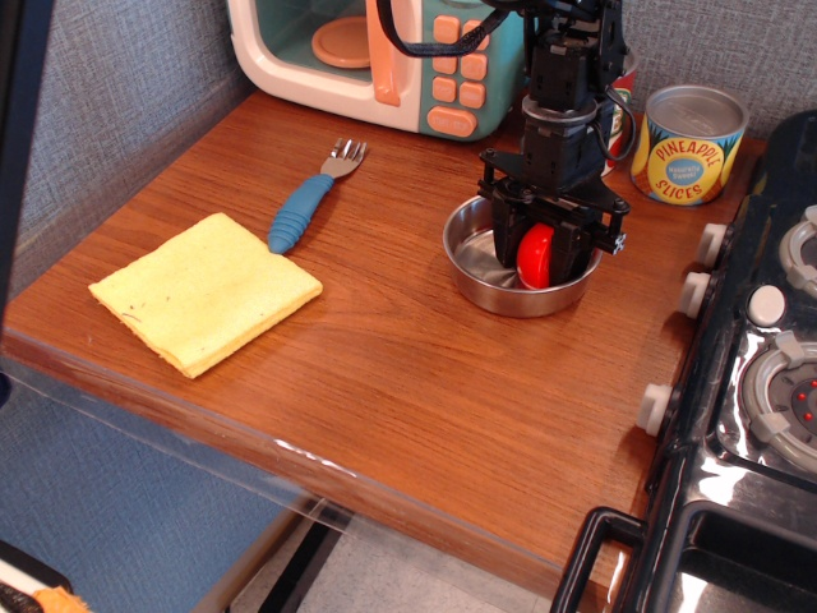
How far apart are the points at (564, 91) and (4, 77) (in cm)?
31.4
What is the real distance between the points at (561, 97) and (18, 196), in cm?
31.3
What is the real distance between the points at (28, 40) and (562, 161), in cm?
32.4
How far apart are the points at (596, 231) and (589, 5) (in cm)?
12.4
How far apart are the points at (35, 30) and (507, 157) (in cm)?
35.4
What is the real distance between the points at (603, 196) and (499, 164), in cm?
6.6
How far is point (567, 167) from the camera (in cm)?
42.9
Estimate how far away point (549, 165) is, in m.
0.430
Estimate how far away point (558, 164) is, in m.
0.425
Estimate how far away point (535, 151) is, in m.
0.433
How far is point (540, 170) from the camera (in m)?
0.437
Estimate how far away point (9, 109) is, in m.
0.141
